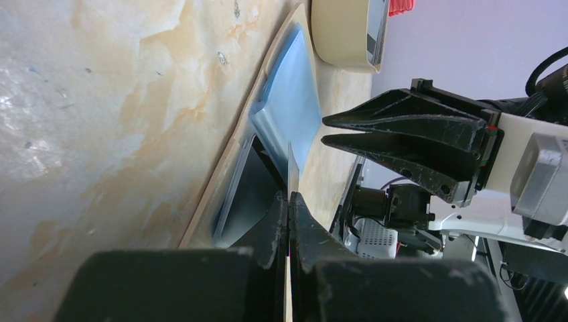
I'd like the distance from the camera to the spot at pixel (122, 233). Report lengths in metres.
0.088 metres.
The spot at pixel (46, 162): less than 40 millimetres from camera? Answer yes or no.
No.
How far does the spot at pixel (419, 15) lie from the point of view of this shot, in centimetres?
66.1 centimetres.
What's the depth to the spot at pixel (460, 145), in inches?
7.9 inches.
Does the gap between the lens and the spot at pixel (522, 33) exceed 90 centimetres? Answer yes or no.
No.
